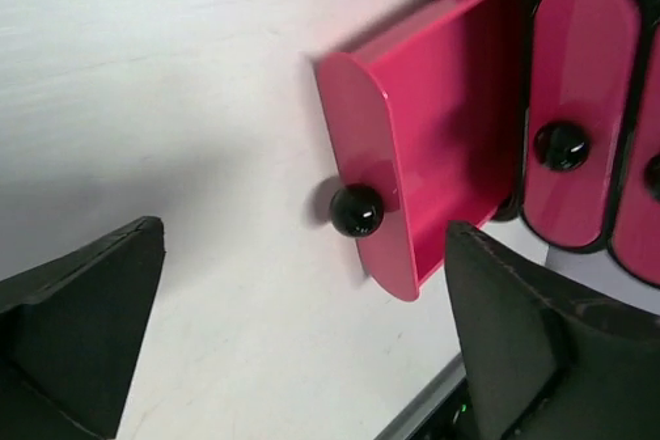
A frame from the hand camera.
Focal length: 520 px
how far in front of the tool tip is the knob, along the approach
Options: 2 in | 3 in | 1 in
3 in
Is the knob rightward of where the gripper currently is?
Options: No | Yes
Yes
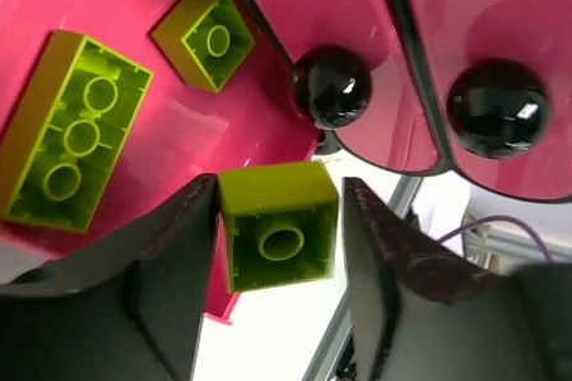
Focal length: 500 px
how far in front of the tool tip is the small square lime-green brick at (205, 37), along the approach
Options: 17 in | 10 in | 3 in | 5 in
3 in
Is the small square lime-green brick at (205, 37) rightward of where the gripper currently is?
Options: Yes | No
No
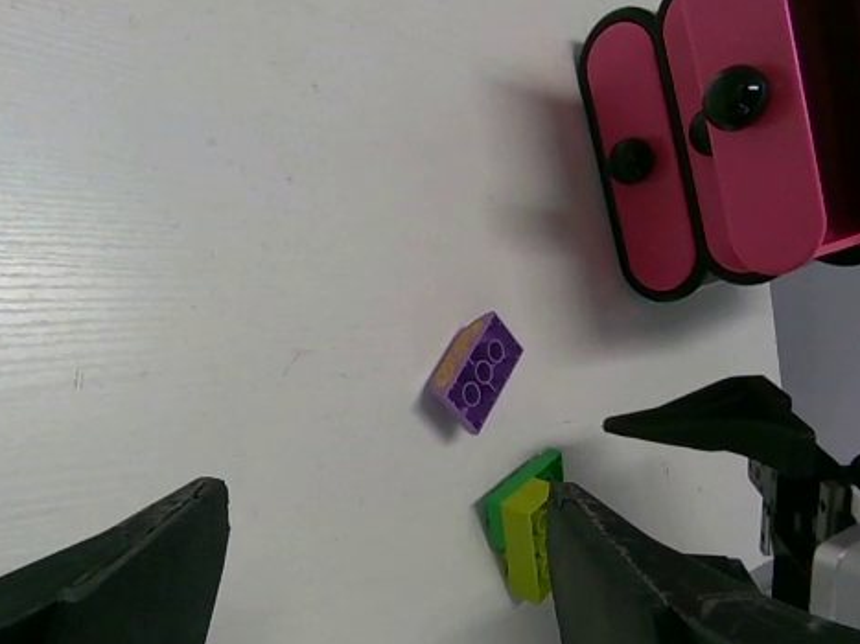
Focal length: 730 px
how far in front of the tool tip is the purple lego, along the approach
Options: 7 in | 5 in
7 in
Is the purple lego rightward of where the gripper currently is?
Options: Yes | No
Yes
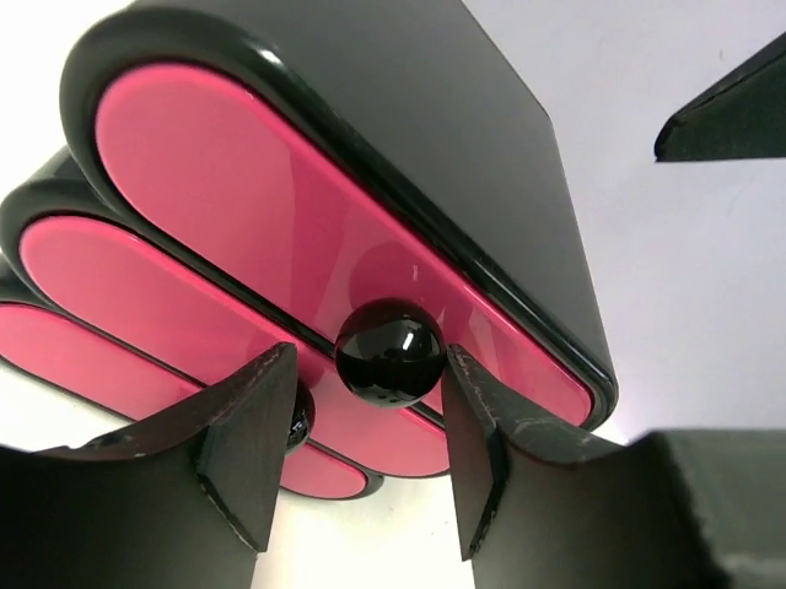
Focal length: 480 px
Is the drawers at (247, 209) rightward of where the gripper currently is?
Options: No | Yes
No
